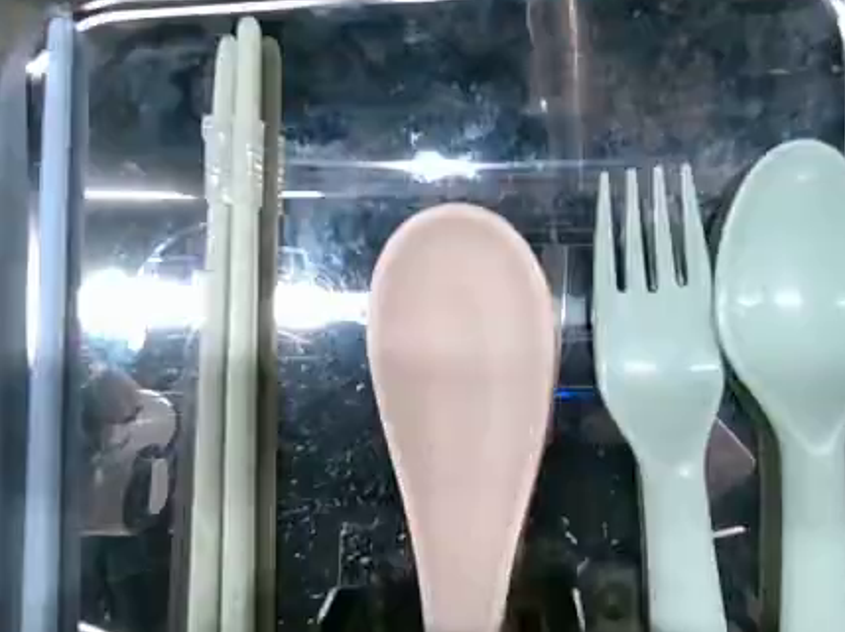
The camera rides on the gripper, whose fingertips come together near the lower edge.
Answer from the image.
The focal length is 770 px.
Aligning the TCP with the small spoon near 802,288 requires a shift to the right.
